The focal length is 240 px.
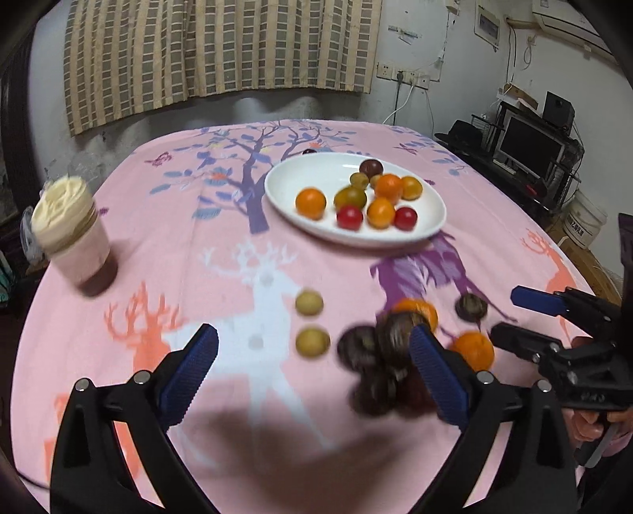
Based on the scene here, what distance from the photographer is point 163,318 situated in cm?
18.6

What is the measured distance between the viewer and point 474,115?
1.07 meters

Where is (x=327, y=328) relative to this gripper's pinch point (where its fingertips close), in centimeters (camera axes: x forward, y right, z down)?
(7.0, 1.2, 2.3)

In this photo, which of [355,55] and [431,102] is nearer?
[355,55]

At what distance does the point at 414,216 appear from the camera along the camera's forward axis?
28.0 centimetres

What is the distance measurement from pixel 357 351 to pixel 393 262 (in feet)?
0.41

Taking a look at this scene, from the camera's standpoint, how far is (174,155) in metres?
0.44

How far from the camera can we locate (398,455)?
4.81 inches

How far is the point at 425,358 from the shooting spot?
0.300ft

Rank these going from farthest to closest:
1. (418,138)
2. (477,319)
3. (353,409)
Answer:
(418,138), (477,319), (353,409)

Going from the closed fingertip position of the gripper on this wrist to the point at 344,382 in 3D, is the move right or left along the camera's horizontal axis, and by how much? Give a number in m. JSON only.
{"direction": "right", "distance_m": 0.024}

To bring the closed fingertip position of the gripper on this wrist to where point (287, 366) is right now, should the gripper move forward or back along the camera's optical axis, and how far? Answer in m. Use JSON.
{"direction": "forward", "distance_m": 0.042}

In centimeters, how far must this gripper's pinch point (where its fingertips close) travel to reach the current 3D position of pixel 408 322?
7.2

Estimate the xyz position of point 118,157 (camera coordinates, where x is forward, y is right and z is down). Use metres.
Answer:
(0.806, -0.936, -0.495)

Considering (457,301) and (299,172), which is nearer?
(457,301)

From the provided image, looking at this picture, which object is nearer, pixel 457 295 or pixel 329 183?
pixel 457 295

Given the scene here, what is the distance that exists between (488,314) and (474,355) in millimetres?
94

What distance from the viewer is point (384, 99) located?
3.334 ft

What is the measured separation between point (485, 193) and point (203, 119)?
1.08 meters

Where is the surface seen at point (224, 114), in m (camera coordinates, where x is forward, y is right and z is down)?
(0.885, -0.392, -0.643)

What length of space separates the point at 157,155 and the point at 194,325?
0.47 metres

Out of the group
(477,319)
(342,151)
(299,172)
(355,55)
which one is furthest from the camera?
(355,55)

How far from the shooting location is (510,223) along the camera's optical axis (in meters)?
0.35

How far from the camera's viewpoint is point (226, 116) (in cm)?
89.4

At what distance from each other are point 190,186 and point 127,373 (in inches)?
12.00

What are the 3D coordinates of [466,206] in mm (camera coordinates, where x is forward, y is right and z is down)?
(371, 278, -98)

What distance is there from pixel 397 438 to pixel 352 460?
3.6 centimetres
